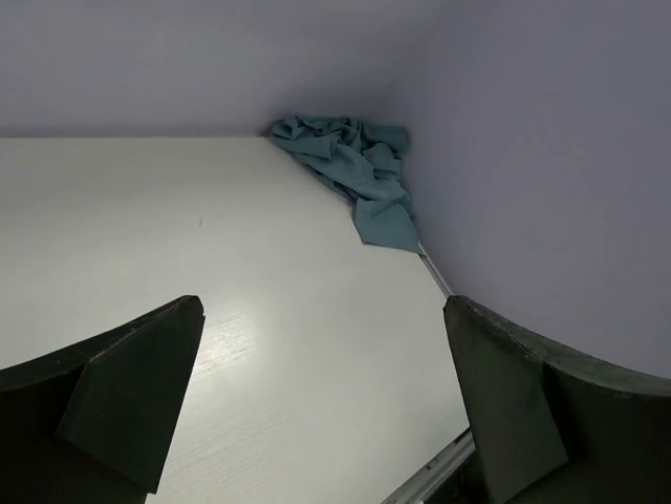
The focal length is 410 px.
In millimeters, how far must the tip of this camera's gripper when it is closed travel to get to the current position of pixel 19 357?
482

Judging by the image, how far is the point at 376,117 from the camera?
1023 mm

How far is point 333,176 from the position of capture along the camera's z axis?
2.860 ft

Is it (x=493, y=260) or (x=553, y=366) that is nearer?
(x=553, y=366)

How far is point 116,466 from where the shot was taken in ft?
0.307

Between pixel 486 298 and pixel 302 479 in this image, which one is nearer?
pixel 302 479

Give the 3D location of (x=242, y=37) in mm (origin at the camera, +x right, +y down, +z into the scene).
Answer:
(-153, -352, 651)

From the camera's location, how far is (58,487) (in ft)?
0.251

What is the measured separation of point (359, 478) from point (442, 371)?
27.8 cm

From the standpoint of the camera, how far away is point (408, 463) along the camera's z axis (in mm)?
640

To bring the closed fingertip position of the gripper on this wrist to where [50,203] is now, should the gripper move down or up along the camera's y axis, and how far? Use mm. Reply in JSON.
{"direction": "up", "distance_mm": 93}

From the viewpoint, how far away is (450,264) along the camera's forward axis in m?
0.951

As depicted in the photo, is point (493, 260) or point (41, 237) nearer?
point (41, 237)

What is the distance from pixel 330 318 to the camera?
71.4 centimetres

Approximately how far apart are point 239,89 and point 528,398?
77.0 centimetres

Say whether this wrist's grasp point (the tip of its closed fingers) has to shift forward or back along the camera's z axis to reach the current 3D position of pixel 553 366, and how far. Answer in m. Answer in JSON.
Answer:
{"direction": "back", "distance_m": 0.070}

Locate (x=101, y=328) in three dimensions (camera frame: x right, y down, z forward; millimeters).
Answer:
(-303, 90, 520)

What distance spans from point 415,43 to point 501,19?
7.24 inches

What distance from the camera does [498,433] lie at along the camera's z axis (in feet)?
0.338

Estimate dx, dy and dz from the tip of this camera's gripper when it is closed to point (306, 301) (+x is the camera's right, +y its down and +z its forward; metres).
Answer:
(-0.049, 0.059, 0.559)

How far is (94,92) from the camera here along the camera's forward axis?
23.91 inches

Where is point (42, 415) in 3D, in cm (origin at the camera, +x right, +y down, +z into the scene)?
(-5.1, 2.7, 7.0)

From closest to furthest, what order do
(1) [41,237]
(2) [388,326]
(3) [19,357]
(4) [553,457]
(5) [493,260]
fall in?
(4) [553,457], (3) [19,357], (1) [41,237], (2) [388,326], (5) [493,260]

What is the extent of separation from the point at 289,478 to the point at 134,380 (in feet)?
1.674

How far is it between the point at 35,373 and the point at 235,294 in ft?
1.895

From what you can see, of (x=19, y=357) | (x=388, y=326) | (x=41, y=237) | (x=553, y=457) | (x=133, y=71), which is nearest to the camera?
(x=553, y=457)
